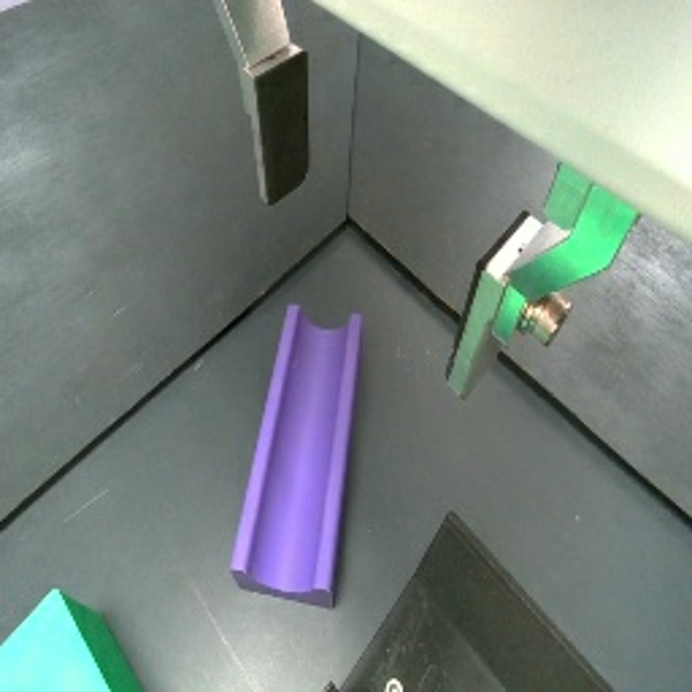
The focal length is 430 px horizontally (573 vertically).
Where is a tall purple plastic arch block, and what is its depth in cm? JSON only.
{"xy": [287, 539], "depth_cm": 26.0}
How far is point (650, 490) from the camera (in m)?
0.292
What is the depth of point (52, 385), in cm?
28.8
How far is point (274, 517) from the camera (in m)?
0.264
